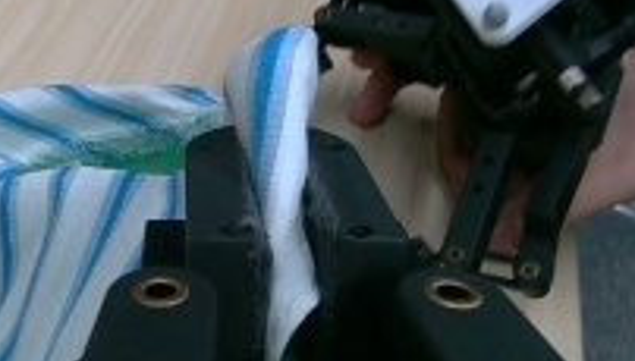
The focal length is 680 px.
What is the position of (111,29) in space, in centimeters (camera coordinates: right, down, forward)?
(-9.3, -6.8, 29.4)

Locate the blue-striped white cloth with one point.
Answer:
[42,221]

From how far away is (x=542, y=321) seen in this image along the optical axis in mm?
293

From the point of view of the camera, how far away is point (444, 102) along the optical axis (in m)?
0.306

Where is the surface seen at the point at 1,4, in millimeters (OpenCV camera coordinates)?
(-138, -77, 277)

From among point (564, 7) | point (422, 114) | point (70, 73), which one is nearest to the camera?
point (564, 7)

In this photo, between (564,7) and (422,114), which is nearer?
(564,7)

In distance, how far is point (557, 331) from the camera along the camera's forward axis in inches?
11.54

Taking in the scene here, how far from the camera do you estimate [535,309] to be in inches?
11.62

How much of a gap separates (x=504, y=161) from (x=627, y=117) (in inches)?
2.26

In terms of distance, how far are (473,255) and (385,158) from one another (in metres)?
0.094

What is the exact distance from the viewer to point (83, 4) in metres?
0.296

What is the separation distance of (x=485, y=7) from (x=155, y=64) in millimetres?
155

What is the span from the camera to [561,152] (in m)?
0.232

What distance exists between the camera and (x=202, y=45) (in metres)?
0.311

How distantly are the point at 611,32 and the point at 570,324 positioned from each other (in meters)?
0.137

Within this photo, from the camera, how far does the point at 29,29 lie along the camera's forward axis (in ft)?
0.903
